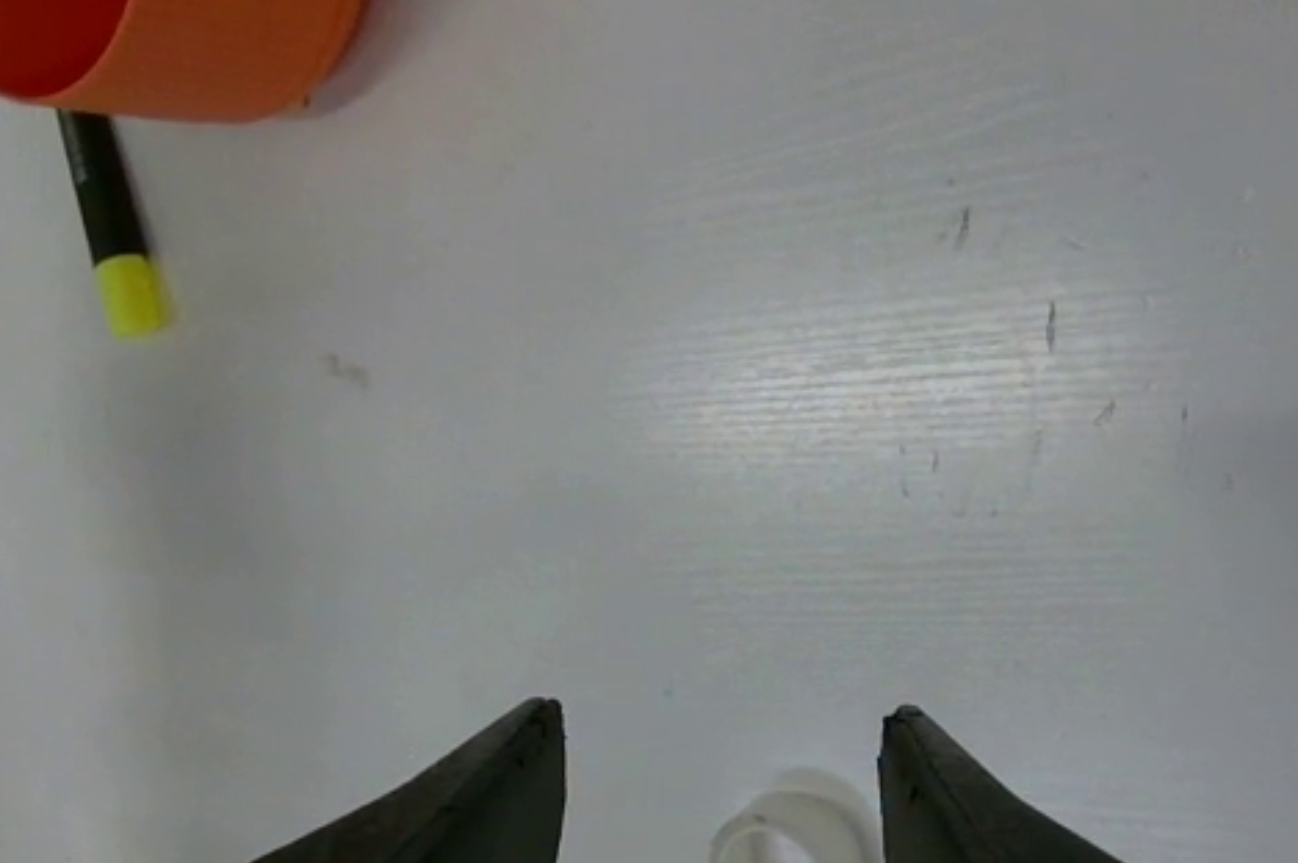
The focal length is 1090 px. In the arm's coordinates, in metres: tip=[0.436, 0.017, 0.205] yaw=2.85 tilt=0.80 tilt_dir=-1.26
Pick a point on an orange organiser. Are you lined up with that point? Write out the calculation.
Orange organiser: at (172, 26)
Going straight down, the gripper lands at: (1078, 521)
Gap right in the image ≈ -0.252 m
Gap up in the image ≈ 0.141 m
Image right, in the arm's axes = (cos(yaw), sin(yaw)) = (cos(2.85), sin(2.85)) = (-0.958, 0.287)
Image up, in the arm's axes = (-sin(yaw), cos(yaw)) = (-0.287, -0.958)
Move = gap right × image right + gap up × image up = -0.252 × (-0.958, 0.287) + 0.141 × (-0.287, -0.958) = (0.201, -0.207) m
Goal = tip + move = (0.436, 0.017) + (0.201, -0.207) = (0.637, -0.190) m
Distance to move = √(0.201² + (-0.207)²) = 0.289 m
Lined up (within 0.02 m)? 0.289 ≥ 0.02, so no
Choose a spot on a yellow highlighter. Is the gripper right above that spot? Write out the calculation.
Yellow highlighter: at (131, 289)
Going straight down, the gripper lands at: (1078, 521)
Gap right in the image ≈ -0.413 m
Gap up in the image ≈ 0.071 m
Image right, in the arm's axes = (cos(yaw), sin(yaw)) = (cos(2.85), sin(2.85)) = (-0.958, 0.287)
Image up, in the arm's axes = (-sin(yaw), cos(yaw)) = (-0.287, -0.958)
Move = gap right × image right + gap up × image up = -0.413 × (-0.958, 0.287) + 0.071 × (-0.287, -0.958) = (0.375, -0.187) m
Goal = tip + move = (0.436, 0.017) + (0.375, -0.187) = (0.811, -0.170) m
Distance to move = √(0.375² + (-0.187)²) = 0.419 m
Lined up (within 0.02 m)? 0.419 ≥ 0.02, so no
